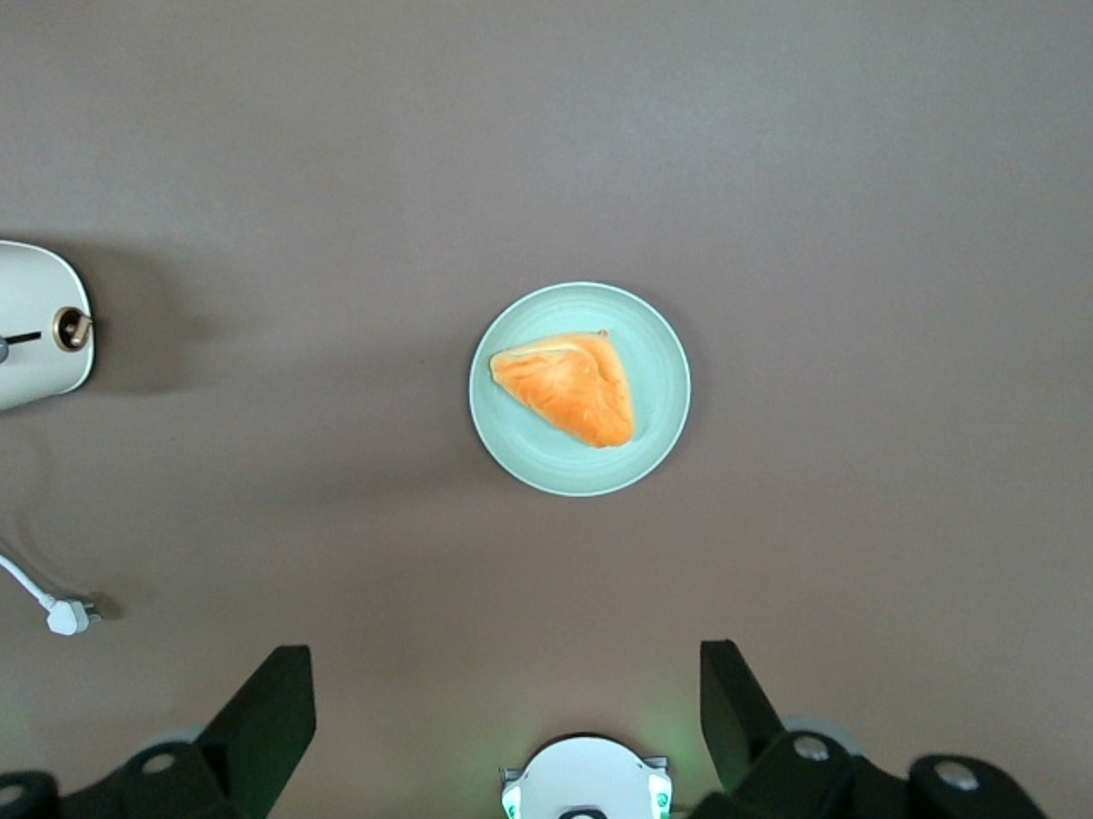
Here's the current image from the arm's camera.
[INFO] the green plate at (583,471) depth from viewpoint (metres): 0.616
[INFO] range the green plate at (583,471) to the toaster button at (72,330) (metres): 0.463
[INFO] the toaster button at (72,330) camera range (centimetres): 56.2
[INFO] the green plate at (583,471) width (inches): 7.7
